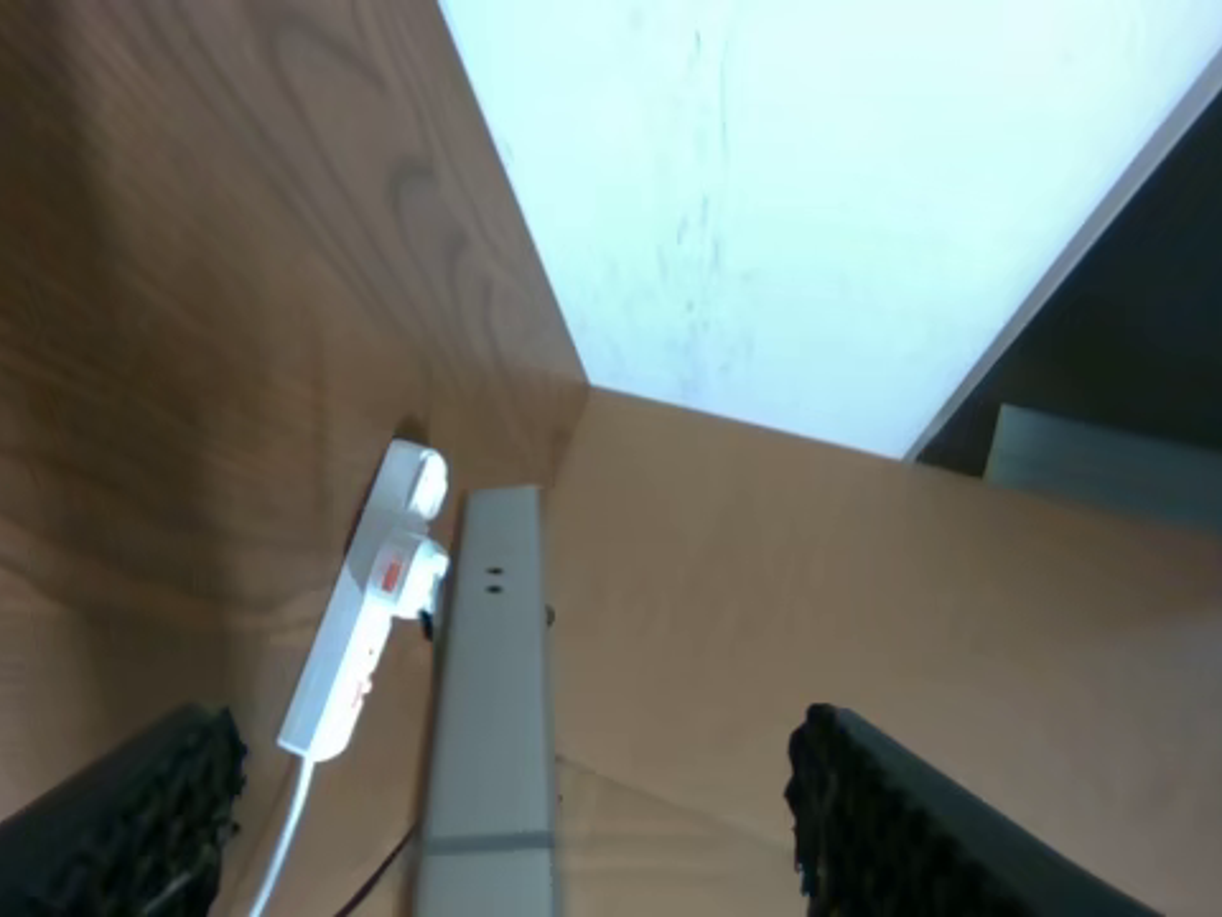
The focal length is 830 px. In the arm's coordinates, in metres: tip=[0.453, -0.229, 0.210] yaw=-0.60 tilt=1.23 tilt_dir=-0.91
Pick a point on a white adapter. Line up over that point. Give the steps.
White adapter: pixel (393, 571)
Spot straight below the gripper: left of the image
Gap right in the image: about 0.232 m
Gap up in the image: about -0.305 m
Image right, in the arm's axes = (cos(yaw), sin(yaw)) = (cos(-0.60), sin(-0.60)) = (0.825, -0.565)
Image up, in the arm's axes = (-sin(yaw), cos(yaw)) = (0.565, 0.825)
Move = gap right * image right + gap up * image up = 0.232 * (0.825, -0.565) + (-0.305) * (0.565, 0.825) = (0.019, -0.383) m
New position = tip + move = (0.453, -0.229) + (0.019, -0.383) = (0.472, -0.612) m
Distance to move = sqrt(0.019^2 + (-0.383)^2) = 0.383 m
Lined up already (within 0.02 m)? 0.383 >= 0.02, so no
